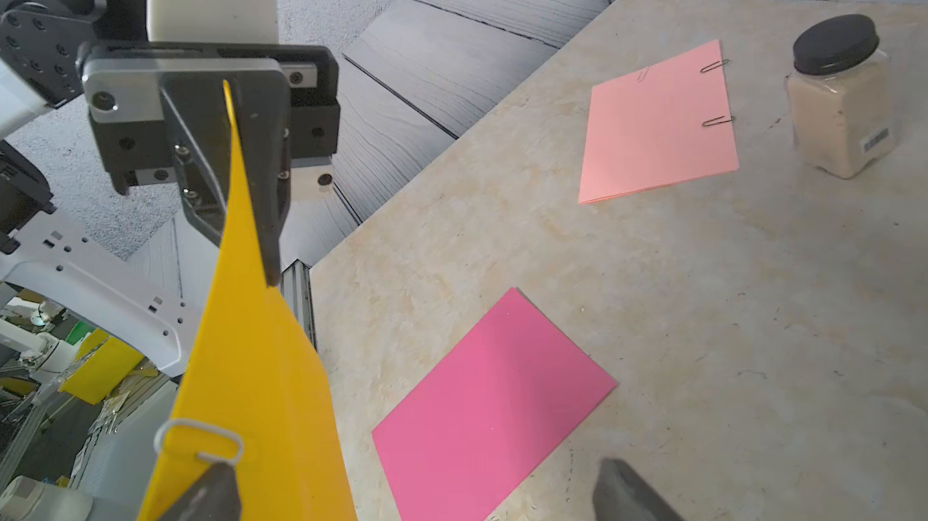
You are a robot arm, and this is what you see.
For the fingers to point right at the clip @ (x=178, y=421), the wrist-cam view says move up.
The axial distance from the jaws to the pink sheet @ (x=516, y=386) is 22.6cm.
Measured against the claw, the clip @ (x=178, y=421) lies left.
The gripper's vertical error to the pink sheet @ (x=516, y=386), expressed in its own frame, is 21.0cm down.
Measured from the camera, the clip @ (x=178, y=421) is 8.7cm away.
